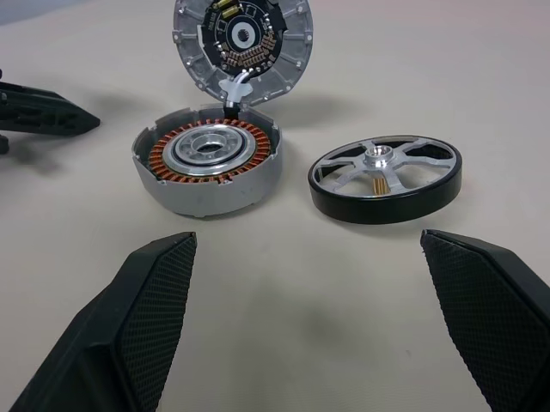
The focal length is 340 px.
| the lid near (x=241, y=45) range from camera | 22.1 cm |
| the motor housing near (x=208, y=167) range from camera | 19.5 cm |
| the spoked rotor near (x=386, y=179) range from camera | 17.0 cm |
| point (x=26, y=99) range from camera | 22.8 cm |
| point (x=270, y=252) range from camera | 17.5 cm |
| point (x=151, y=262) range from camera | 7.3 cm |
